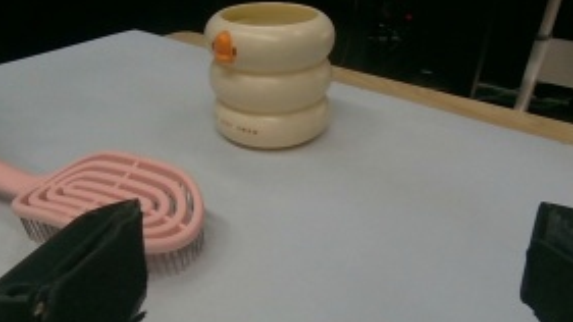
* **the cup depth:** 12.8in
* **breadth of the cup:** 3.6in
